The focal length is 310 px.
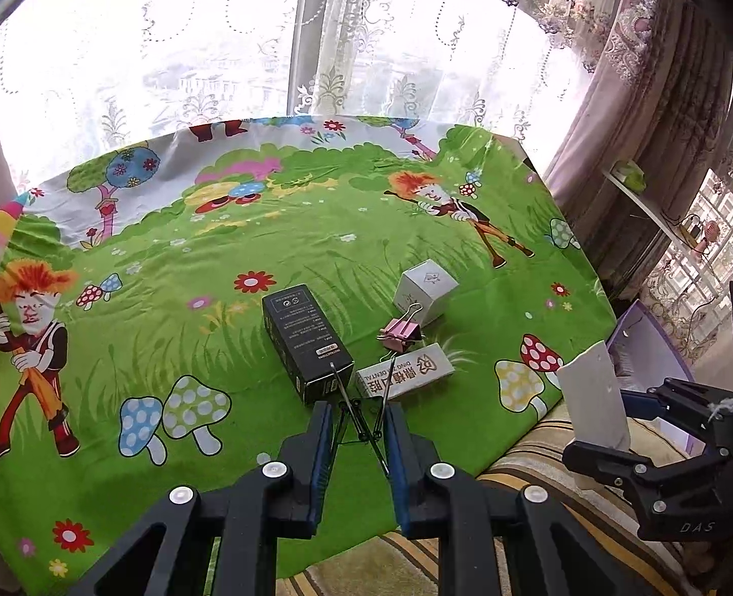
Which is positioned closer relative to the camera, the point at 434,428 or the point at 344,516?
the point at 344,516

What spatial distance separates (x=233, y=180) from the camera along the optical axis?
441 mm

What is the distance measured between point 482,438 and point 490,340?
0.357 feet

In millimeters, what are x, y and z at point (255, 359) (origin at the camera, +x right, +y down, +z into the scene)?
(-91, 50, 242)

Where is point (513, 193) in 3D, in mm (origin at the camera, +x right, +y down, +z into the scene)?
(262, -192, 494)

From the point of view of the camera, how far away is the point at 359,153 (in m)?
0.549

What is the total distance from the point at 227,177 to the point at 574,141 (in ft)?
3.670

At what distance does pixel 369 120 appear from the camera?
620 mm

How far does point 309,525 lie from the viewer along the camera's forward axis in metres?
0.060

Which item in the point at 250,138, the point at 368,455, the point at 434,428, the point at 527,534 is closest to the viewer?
the point at 527,534

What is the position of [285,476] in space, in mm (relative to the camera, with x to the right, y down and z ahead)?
(-21, 46, 70)

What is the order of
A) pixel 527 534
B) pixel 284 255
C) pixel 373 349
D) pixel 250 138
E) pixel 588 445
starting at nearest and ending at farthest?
pixel 527 534, pixel 588 445, pixel 373 349, pixel 284 255, pixel 250 138

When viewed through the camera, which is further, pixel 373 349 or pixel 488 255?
pixel 488 255

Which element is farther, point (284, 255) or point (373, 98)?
point (373, 98)

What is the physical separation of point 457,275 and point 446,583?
343 millimetres

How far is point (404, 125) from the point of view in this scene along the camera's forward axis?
0.650 m

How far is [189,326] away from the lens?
25.1 cm

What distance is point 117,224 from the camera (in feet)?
1.111

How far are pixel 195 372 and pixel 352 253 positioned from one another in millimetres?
211

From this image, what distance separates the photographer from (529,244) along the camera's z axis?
17.90 inches

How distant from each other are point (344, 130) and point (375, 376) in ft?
1.761

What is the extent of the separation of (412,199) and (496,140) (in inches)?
9.04

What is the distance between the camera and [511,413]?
0.247 metres
